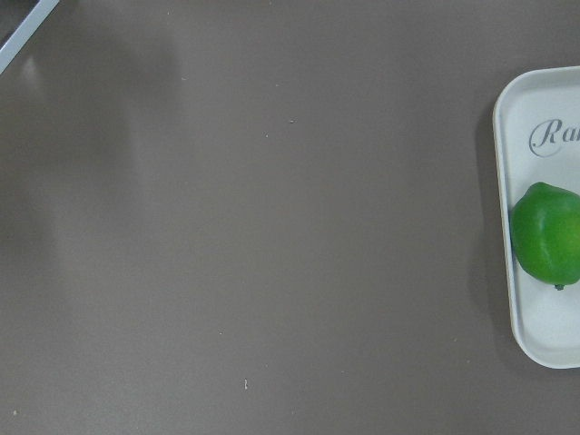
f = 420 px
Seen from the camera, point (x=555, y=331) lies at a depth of 318 mm.
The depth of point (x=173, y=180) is 325 mm.
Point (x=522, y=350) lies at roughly 320 mm from the camera.
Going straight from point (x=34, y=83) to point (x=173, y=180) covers 132 mm.
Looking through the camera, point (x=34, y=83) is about 327 mm away.
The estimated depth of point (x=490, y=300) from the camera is 320 mm.
